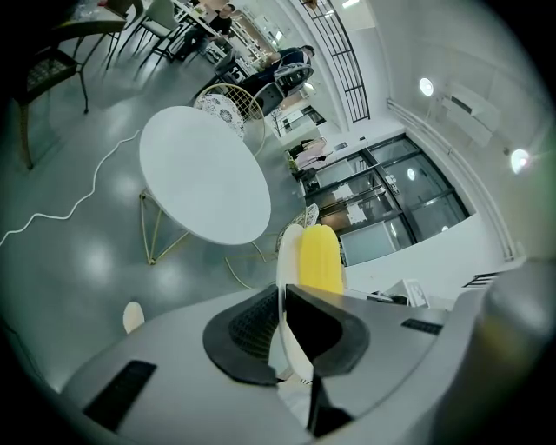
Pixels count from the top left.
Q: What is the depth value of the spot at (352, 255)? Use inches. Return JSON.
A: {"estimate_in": 120.3}
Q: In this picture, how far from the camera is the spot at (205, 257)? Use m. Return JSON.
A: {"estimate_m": 0.864}
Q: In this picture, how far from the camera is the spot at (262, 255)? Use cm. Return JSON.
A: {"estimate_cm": 142.2}
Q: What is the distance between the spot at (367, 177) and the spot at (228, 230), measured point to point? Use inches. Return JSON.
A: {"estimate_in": 174.7}
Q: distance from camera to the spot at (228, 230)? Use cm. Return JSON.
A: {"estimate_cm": 32.0}
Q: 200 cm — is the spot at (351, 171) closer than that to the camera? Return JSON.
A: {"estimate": false}
